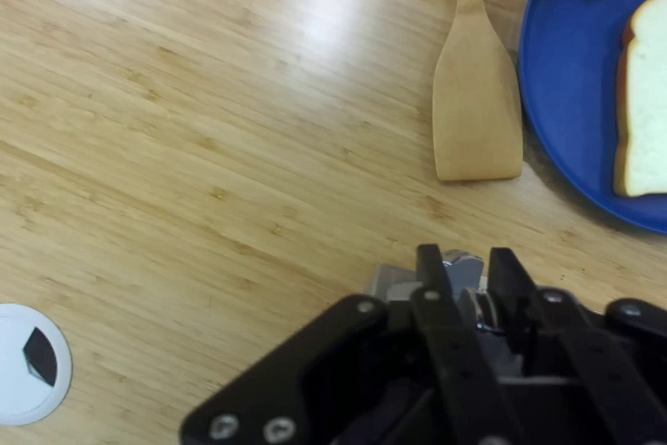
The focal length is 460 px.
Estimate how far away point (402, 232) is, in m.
0.336
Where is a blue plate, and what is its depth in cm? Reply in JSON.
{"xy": [568, 120], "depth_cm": 32.6}
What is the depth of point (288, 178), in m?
0.336
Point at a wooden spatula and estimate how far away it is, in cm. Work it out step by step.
Location: (478, 120)
Edge pixels: (432, 90), (517, 85)
Apparent span = sqrt((517 - 432)^2 + (90 - 85)^2) = 85 px
Actual span: about 5.9 cm
Distance = focal length * actual span / apparent span = 460 * 5.9 / 85 = 31.9 cm
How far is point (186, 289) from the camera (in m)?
0.342
